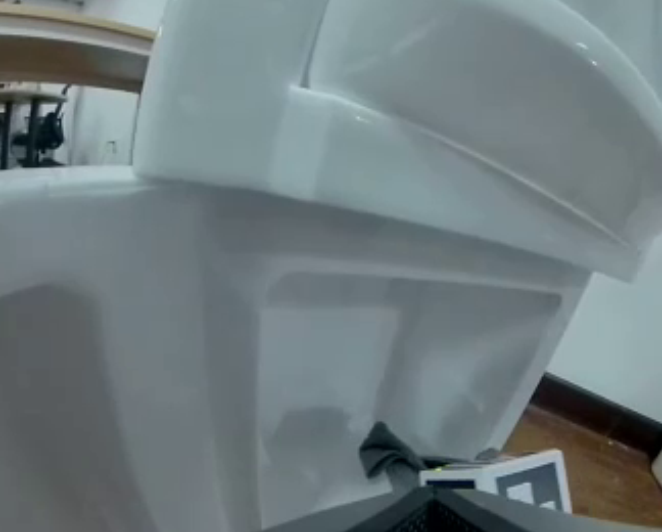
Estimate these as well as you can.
**Depth check: is the surface at (x=242, y=307) in front of the surface at (x=540, y=449) from the camera's point of view? Return a boolean.**
True

**does the surface at (x=188, y=471) sit closer to the lens than the surface at (x=534, y=465) does
Return a boolean.**
True

**Which one's nearer, the surface at (x=458, y=314) or the surface at (x=556, y=494)? Answer in a sentence.**
Of the surface at (x=458, y=314) and the surface at (x=556, y=494), the one in front from the camera's view is the surface at (x=556, y=494).

**what's the real distance the surface at (x=540, y=449) to the surface at (x=188, y=471)
Answer in a sentence.**
The distance separating the surface at (x=540, y=449) and the surface at (x=188, y=471) is roughly 66.1 cm.

**How distant is the surface at (x=556, y=494) from the surface at (x=534, y=465)? Answer in a sentence.**
Measured in 3D, the distance from the surface at (x=534, y=465) to the surface at (x=556, y=494) is 2.7 cm.

